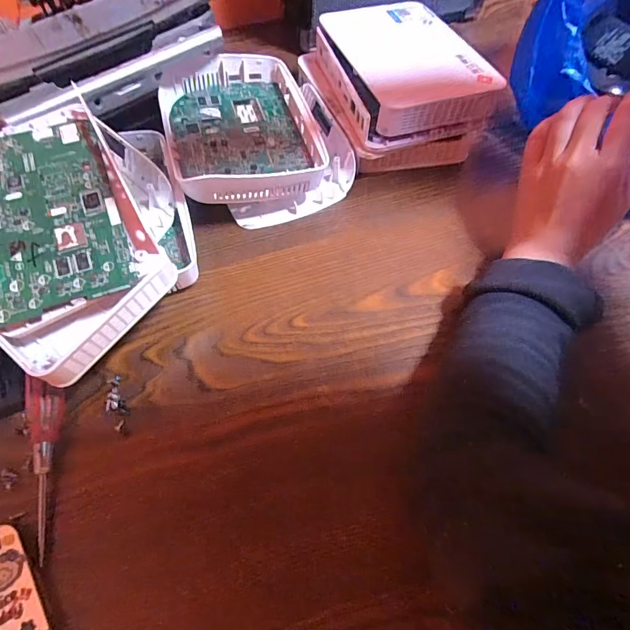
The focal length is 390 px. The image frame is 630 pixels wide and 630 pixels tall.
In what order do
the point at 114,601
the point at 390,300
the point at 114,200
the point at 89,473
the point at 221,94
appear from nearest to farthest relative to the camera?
1. the point at 114,601
2. the point at 89,473
3. the point at 114,200
4. the point at 390,300
5. the point at 221,94

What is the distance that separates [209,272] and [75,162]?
0.424 ft

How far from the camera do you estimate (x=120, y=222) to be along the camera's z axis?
0.279 meters

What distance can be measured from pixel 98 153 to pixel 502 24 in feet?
1.697

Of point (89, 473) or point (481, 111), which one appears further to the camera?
point (481, 111)

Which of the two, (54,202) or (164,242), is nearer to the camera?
(54,202)

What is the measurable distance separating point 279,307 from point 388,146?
0.177m

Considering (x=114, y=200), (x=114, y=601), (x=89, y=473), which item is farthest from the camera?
(x=114, y=200)

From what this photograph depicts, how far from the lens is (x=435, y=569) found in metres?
0.244

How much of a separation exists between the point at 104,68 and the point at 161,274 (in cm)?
24.7

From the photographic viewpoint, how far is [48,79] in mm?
357

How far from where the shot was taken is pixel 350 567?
246 mm

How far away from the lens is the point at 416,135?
375 mm

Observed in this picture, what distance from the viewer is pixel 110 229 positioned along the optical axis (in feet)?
0.903

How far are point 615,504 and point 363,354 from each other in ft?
0.593

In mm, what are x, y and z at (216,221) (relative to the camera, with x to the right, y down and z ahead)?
(-97, -89, 379)

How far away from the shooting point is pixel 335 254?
1.194ft

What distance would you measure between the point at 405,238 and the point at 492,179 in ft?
0.371

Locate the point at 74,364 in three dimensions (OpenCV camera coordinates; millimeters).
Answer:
(-163, 34, 252)

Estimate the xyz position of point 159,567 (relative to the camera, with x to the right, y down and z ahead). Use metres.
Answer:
(-0.102, 0.165, 0.237)

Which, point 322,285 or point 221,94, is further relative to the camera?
point 221,94

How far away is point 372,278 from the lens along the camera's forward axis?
13.83 inches

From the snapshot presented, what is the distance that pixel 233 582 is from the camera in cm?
23.7
